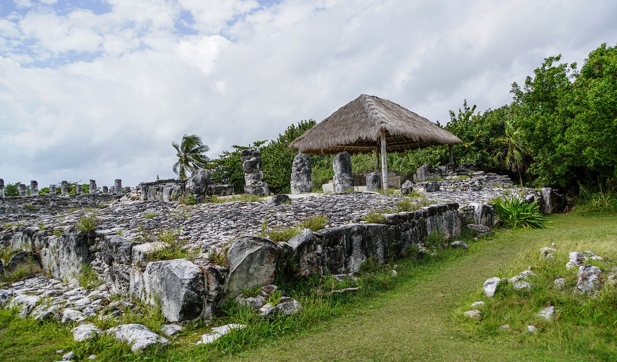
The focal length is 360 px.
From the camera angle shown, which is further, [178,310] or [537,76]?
[537,76]

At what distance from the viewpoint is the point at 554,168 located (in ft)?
40.9

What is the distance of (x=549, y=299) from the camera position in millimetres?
3848

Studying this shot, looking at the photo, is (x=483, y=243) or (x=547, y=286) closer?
(x=547, y=286)

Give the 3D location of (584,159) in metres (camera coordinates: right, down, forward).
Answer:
(8.70, -0.68, 11.41)

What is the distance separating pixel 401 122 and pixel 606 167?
690cm

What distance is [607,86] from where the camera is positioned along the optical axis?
33.2 ft

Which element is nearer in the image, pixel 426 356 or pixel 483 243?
pixel 426 356

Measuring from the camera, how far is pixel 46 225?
8273mm

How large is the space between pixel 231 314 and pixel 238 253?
27.1 inches

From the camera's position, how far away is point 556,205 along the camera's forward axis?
12.6 metres

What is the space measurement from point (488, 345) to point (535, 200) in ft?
32.8

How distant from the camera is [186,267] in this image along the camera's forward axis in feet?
13.3

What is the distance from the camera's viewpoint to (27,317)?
5.00 meters

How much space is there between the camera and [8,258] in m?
7.69

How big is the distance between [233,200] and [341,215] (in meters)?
3.57

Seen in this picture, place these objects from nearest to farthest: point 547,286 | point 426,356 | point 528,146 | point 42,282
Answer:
point 426,356, point 547,286, point 42,282, point 528,146

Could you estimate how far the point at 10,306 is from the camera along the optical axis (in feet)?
18.2

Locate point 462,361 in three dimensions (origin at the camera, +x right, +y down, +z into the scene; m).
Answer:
(1.38, 1.61, 3.22)

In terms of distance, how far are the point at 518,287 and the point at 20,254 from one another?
905 cm

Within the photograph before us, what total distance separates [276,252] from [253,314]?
87 centimetres

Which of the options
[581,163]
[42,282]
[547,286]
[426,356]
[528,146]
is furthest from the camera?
[528,146]

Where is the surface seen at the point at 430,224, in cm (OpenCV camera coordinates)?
(261, 93, 777)
